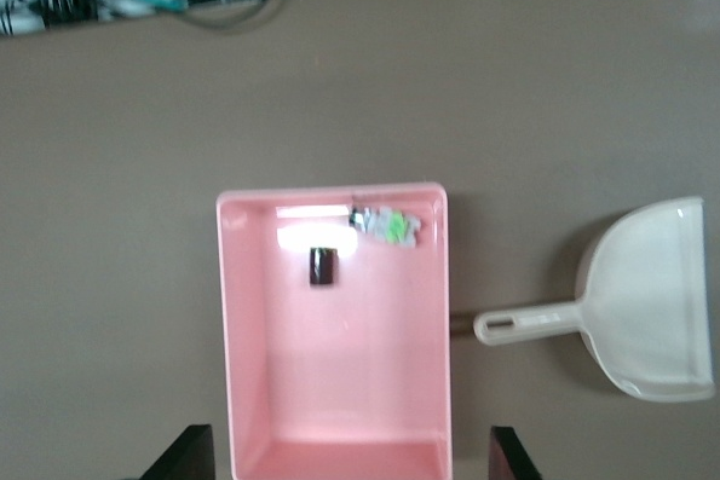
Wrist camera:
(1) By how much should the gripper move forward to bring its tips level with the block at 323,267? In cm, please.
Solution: 41.7
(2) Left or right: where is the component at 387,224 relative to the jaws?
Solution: right
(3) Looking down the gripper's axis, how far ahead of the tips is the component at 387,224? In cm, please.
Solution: 41.3
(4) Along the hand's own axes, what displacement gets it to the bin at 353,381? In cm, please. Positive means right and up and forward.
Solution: [-2.5, -10.8, 42.4]
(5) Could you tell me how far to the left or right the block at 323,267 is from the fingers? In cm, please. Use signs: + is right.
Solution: -6.1
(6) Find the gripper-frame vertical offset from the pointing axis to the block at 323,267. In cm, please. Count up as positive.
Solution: 3.7
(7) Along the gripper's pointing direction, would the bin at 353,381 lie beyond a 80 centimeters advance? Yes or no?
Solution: no
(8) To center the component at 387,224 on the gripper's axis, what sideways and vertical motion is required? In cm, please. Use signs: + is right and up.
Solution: [1.7, 9.0]
